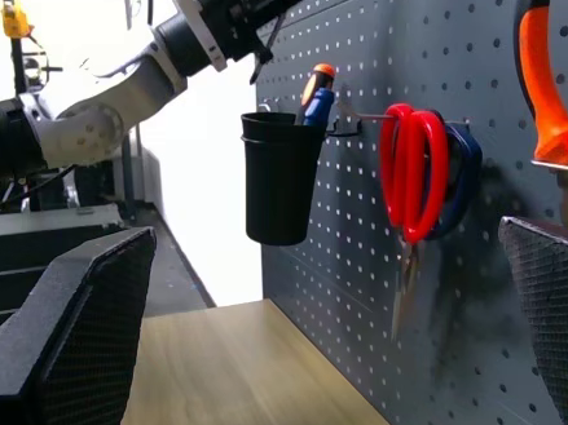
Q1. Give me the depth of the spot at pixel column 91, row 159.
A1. I'd estimate 37.6 cm.

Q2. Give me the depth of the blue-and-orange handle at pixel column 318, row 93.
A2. I'd estimate 45.3 cm.

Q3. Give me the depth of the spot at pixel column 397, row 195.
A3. I'd estimate 35.0 cm.

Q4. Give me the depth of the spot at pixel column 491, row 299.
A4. I'd estimate 32.5 cm.

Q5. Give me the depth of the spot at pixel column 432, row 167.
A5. I'd estimate 32.5 cm.

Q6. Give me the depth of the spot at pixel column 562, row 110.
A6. I'd estimate 22.4 cm.

